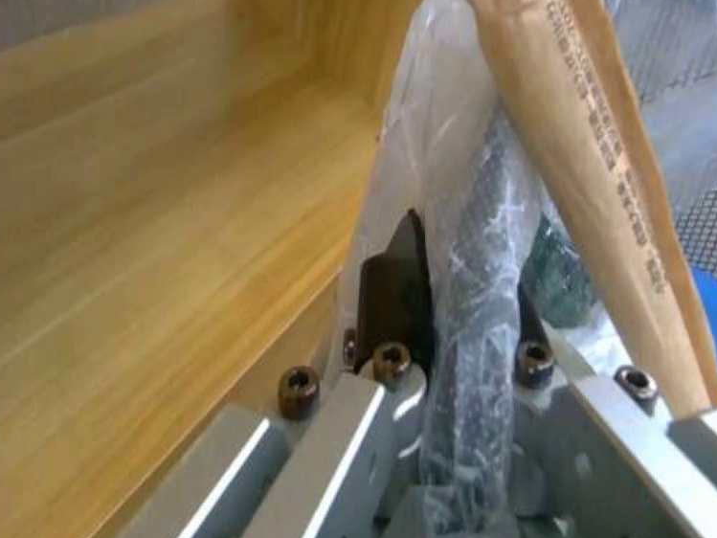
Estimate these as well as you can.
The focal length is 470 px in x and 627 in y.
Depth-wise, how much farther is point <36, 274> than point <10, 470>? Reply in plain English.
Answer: In this image, point <36, 274> is behind point <10, 470> by roughly 7.5 cm.
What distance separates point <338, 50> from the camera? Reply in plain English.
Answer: Point <338, 50> has a depth from the camera of 61.3 cm.
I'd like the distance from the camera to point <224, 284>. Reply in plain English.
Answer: Point <224, 284> sits 42.2 cm from the camera.
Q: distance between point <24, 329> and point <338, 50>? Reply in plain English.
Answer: In the real scene, point <24, 329> and point <338, 50> are separated by 41.8 cm, point to point.
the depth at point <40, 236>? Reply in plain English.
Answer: The z-distance from the camera to point <40, 236> is 41.0 cm.
